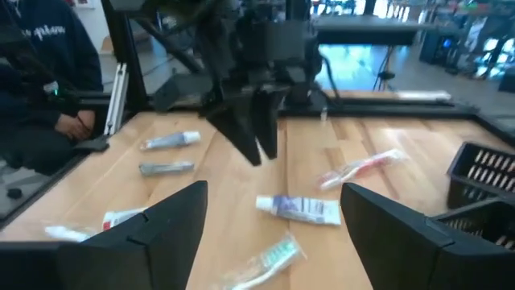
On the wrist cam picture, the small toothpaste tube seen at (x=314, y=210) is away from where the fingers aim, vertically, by 12.3 cm down.
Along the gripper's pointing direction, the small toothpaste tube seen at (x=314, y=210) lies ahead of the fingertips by 16.7 cm.
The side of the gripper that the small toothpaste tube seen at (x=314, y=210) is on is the right.
